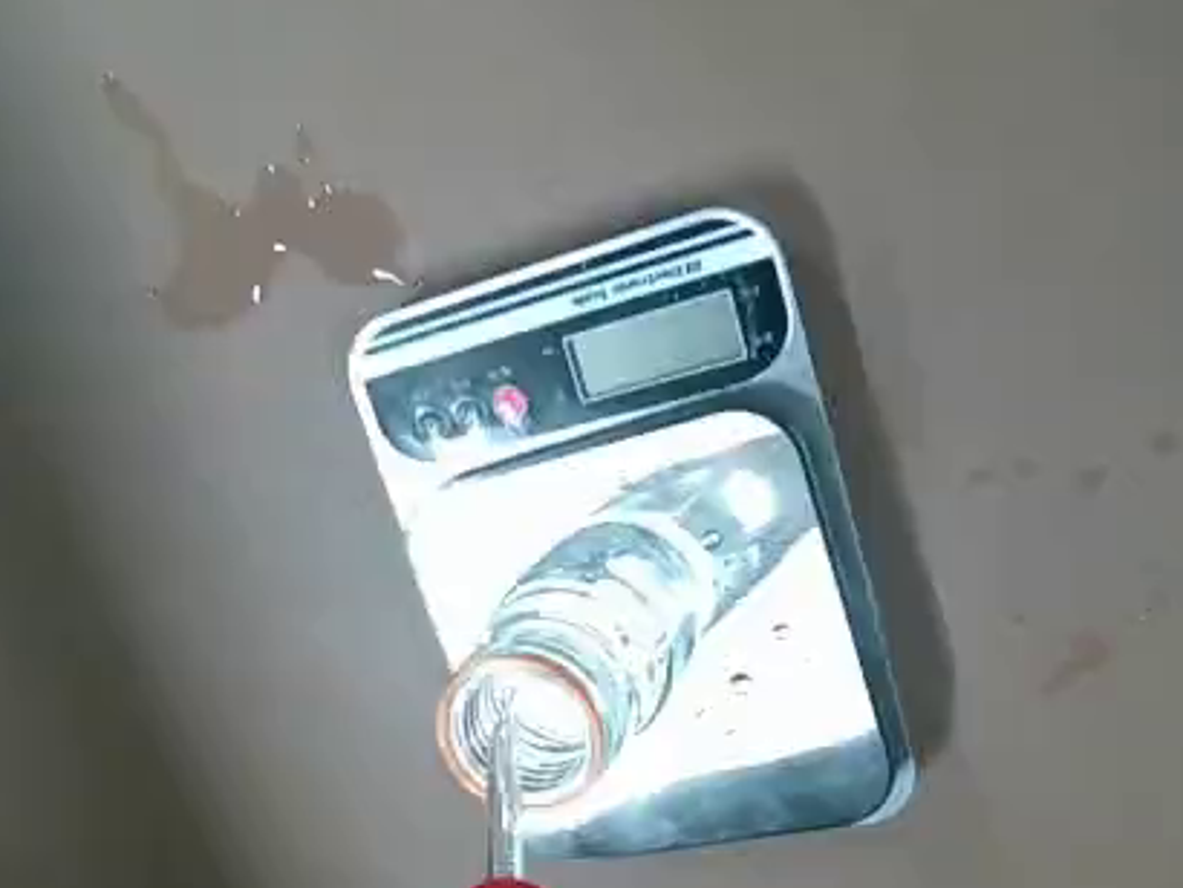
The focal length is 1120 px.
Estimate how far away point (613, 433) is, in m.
0.346
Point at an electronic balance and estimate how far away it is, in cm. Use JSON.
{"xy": [636, 531], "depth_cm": 33.8}
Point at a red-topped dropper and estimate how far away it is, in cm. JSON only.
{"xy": [494, 851], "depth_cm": 18.5}
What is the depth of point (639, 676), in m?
0.286
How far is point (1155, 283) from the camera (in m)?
0.312
